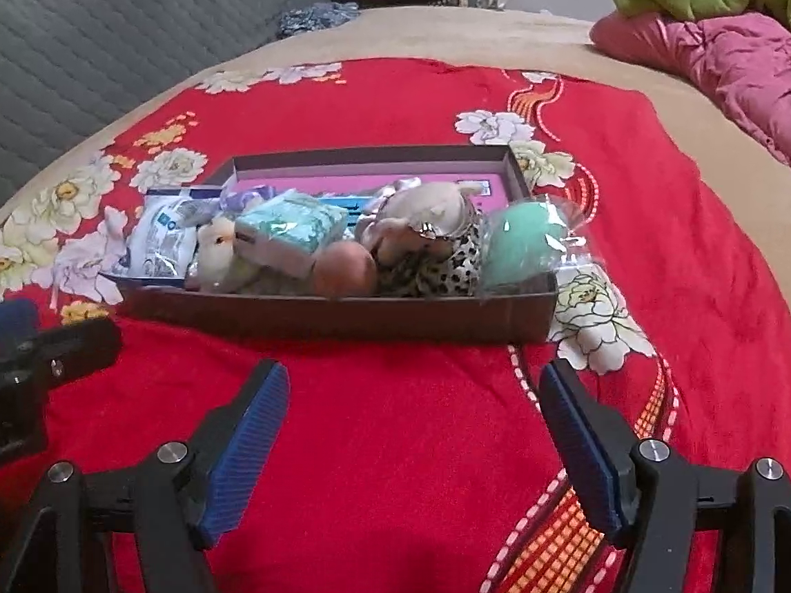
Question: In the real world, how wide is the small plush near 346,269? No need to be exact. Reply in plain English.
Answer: The small plush near 346,269 measures 4 centimetres across.

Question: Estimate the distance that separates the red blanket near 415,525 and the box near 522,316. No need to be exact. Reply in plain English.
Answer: The 3D distance between the red blanket near 415,525 and the box near 522,316 comes to 13 centimetres.

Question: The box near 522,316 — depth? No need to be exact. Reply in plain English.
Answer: The depth of the box near 522,316 is 24 centimetres.

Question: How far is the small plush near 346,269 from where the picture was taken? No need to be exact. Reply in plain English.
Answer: The camera sees the small plush near 346,269 at a depth of 23 centimetres.

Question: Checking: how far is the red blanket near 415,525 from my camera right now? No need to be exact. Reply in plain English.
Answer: By my estimate, the red blanket near 415,525 is 17 centimetres from the camera.

